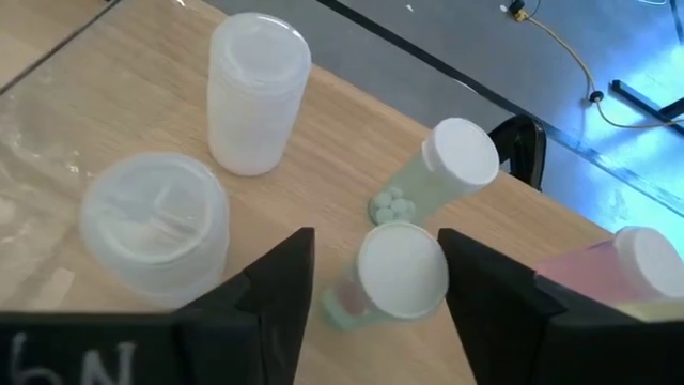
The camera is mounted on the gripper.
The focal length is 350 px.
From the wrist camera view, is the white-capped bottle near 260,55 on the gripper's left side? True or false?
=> true
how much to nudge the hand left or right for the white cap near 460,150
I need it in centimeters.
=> 2.9 centimeters to the right
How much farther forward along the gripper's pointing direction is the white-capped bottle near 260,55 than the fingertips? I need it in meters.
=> 0.018 meters
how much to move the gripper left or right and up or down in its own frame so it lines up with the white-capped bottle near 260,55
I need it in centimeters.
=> 3.6 centimeters to the left; 5.7 centimeters up
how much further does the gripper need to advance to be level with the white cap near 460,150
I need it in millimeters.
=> 18 millimeters
